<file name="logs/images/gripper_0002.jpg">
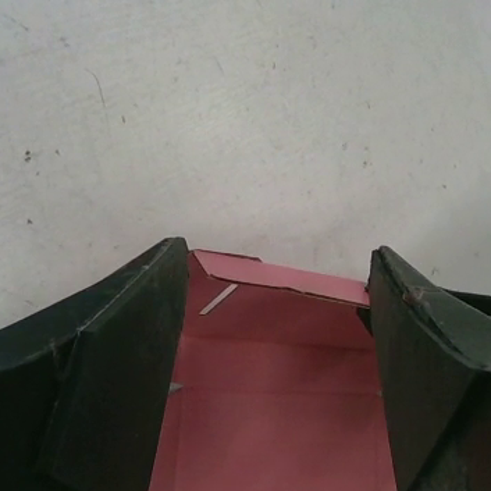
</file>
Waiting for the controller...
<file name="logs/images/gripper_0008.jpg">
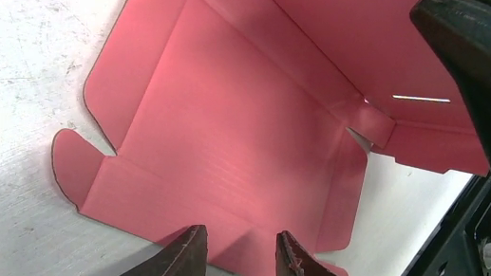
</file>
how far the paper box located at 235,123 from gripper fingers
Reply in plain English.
Roughly 5.3 cm.
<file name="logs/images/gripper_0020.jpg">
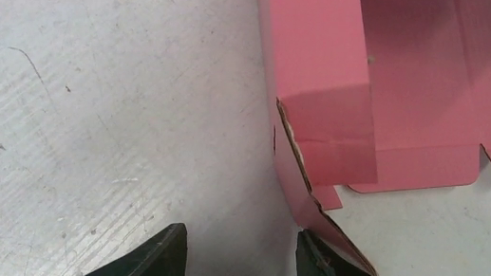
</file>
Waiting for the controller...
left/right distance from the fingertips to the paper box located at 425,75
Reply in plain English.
Roughly 9.5 cm to the right for the paper box located at 425,75.
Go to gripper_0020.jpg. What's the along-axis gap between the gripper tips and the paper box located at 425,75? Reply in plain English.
Around 9.1 cm to go.
